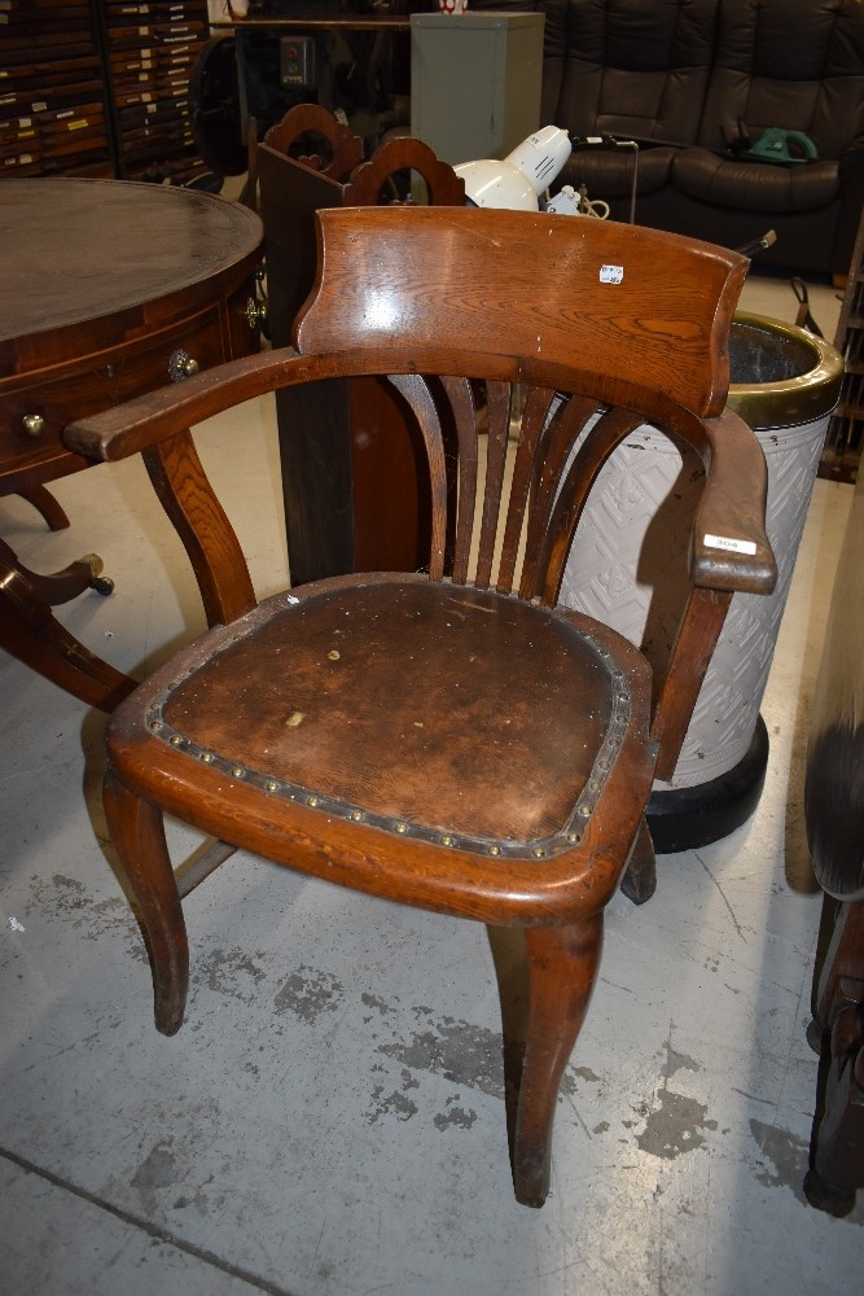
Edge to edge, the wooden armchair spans 0.67 m.
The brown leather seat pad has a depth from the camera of 1.36 m.
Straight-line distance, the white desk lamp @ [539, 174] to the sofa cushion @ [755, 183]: 2.30 m.
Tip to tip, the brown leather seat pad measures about 0.42 m.
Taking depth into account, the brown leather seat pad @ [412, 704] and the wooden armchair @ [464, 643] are 0.12 m apart.
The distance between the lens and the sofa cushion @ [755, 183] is 4.38 m.
